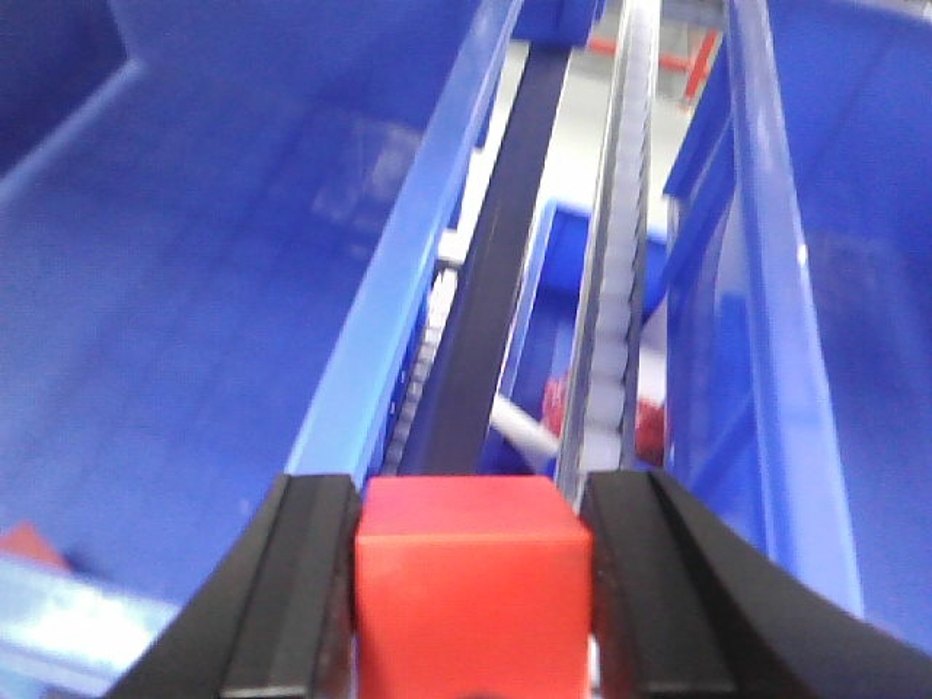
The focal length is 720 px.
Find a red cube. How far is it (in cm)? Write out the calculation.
Position in the image: (474, 564)
Endpoints: (356, 587), (590, 587)
Size in the image = 590 - 356 = 234 px
Physical size ≈ 3.1 cm
Distance = focal length × physical size / size in the image = 720 × 3.1 / 234 = 9.5 cm
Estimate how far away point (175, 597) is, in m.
0.33
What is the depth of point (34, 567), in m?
0.17
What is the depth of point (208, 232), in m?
0.48
